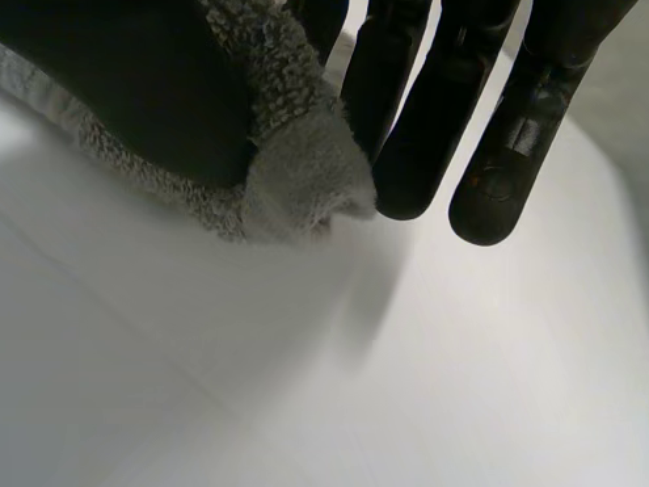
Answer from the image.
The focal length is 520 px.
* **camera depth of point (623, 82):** 54 centimeters.
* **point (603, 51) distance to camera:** 53 centimeters.
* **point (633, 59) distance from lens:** 52 centimeters.
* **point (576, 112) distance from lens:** 57 centimeters.
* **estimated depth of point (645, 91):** 53 centimeters.
